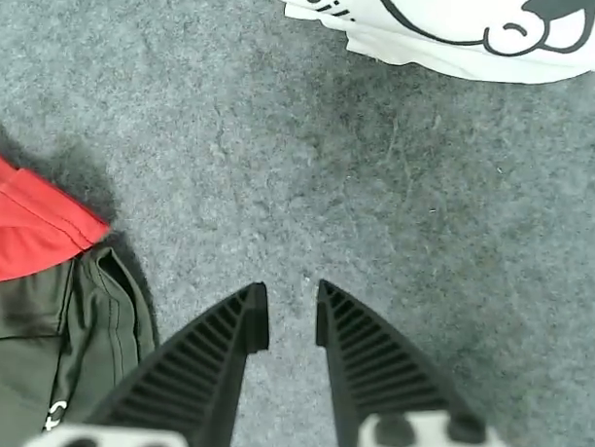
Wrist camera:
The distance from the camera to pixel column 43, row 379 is 258 millimeters.
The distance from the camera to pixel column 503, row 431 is 246 millimeters.
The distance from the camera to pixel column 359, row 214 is 255 millimeters.
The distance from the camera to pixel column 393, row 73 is 251 millimeters.
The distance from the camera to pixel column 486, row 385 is 246 millimeters.
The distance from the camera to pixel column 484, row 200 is 245 millimeters.
